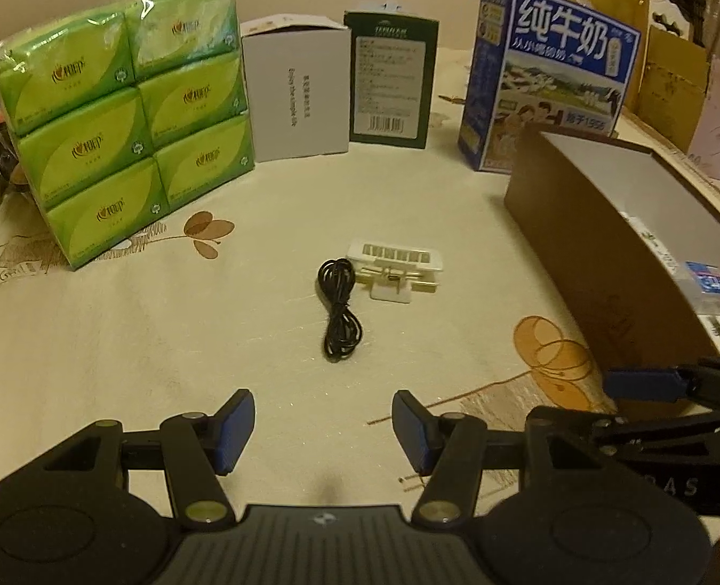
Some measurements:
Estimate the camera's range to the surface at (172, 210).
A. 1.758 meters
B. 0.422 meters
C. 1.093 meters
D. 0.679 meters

B.

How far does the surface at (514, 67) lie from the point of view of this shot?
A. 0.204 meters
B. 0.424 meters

B.

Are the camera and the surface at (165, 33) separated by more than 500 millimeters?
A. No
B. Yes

A.

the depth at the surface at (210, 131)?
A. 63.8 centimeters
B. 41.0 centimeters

B.

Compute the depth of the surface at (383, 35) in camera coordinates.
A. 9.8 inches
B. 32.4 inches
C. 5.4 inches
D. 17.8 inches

D.

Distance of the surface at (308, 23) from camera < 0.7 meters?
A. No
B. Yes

B.

